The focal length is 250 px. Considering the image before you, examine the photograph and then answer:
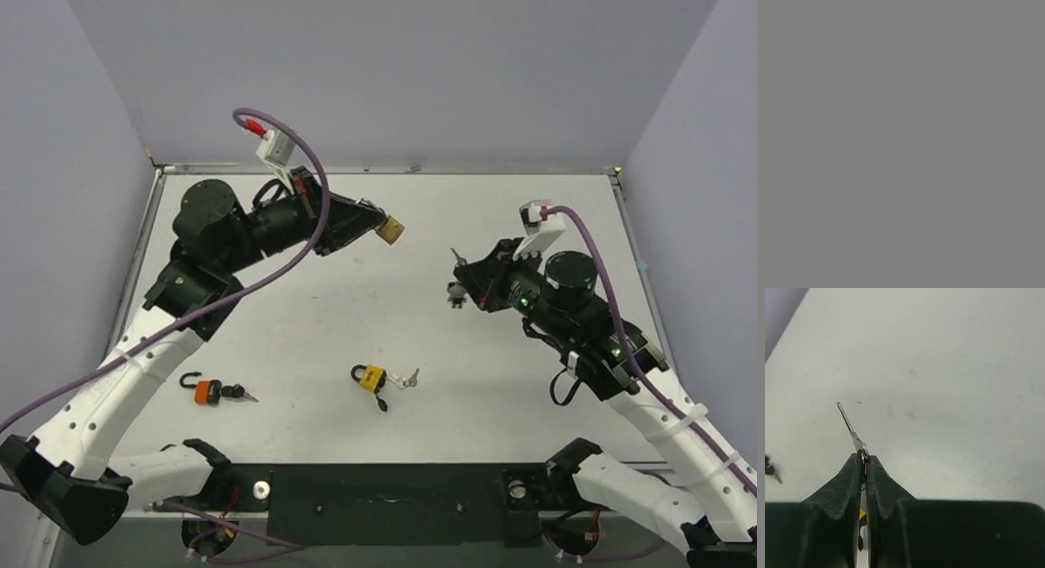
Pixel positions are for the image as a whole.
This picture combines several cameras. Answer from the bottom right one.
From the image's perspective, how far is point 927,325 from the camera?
57.2 cm

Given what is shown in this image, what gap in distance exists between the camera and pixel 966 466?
1.417ft

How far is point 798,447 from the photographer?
55.6 cm

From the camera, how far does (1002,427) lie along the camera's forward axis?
17.24 inches

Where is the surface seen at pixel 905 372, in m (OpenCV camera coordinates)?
(-0.001, -0.116, 0.541)

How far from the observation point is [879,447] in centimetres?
49.3

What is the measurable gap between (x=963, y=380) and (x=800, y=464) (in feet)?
1.254

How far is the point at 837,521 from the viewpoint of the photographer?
42 millimetres

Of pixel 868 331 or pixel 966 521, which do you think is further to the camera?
pixel 868 331

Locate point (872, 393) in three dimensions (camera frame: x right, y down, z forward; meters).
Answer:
(-0.071, -0.076, 0.548)

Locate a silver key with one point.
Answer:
(850,428)

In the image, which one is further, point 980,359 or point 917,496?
point 980,359

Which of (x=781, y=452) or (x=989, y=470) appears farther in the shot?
(x=781, y=452)

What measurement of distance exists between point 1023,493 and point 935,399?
21.3 cm

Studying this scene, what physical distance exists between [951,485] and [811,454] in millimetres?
302

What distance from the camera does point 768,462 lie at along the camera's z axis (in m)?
0.556

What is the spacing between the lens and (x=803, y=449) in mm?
549

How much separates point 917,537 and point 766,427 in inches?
27.03
